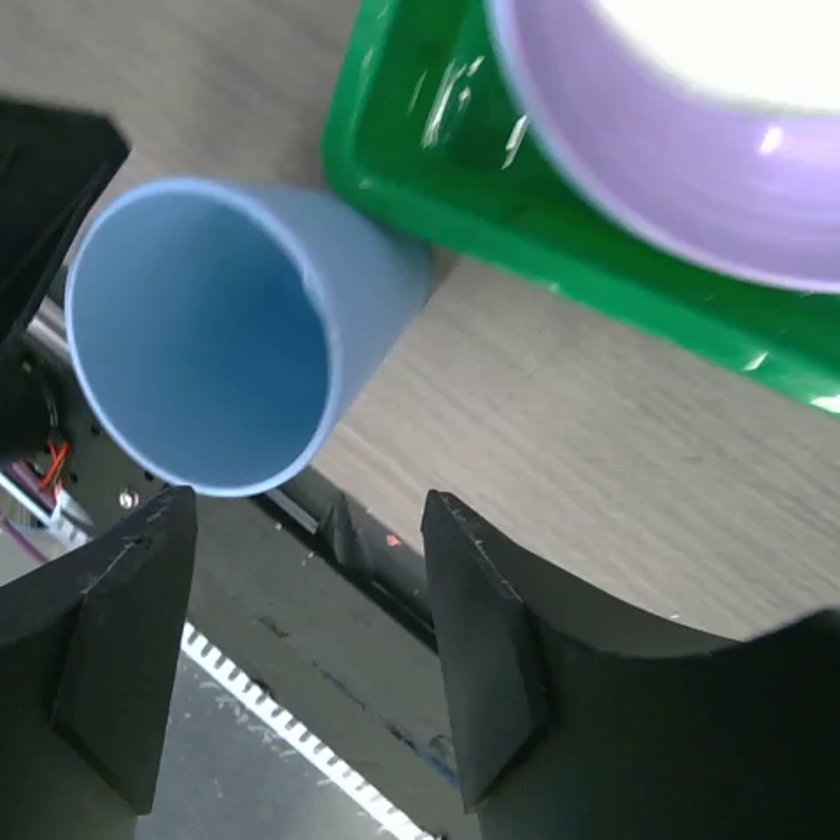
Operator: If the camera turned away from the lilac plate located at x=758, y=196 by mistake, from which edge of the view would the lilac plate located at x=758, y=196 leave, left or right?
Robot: right
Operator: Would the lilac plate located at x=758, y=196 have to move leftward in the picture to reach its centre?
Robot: yes
